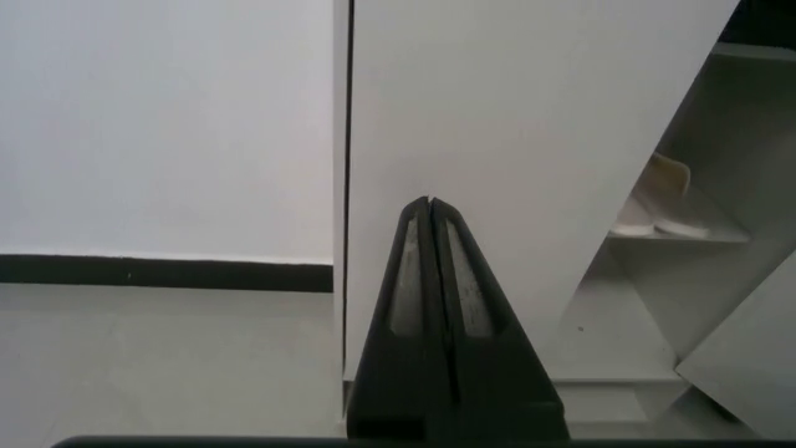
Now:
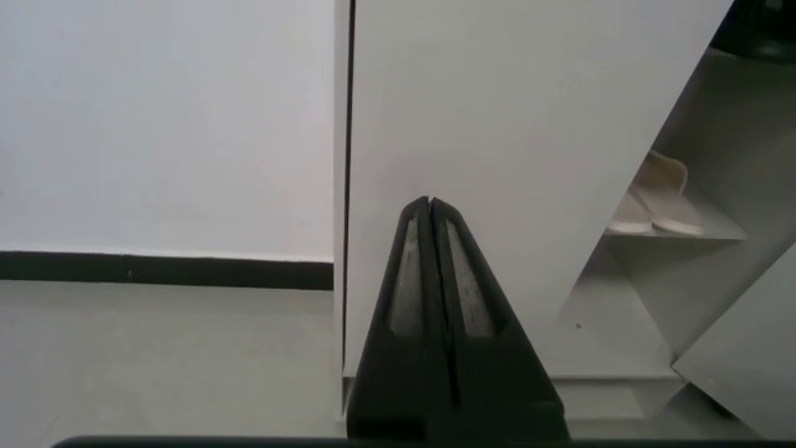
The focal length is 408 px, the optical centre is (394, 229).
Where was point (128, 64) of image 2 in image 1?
[128, 65]
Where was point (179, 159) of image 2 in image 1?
[179, 161]
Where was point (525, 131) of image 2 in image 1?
[527, 131]
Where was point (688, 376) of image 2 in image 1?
[691, 379]
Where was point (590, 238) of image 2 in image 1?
[593, 238]
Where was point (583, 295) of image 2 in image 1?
[587, 297]
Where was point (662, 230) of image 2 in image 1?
[665, 233]
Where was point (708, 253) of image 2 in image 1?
[711, 255]
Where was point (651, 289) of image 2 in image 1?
[653, 292]
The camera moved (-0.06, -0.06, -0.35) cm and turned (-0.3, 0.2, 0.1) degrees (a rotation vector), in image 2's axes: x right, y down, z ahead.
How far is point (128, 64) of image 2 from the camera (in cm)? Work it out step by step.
Match in image 1: (128, 65)
Lens distortion: small
Without the rotation = (128, 65) rotated by (0.3, -0.2, -0.1) degrees = (125, 63)
Parallax in x = 125 - 128 = -3 px, too small to triangulate
Depth by eye ≈ 52.5 cm
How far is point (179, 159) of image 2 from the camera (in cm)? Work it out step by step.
Match in image 1: (179, 161)
Lens distortion: small
Without the rotation = (179, 161) rotated by (0.3, -0.2, -0.1) degrees = (177, 159)
Parallax in x = 177 - 179 = -2 px, too small to triangulate
Depth by eye ≈ 61.2 cm
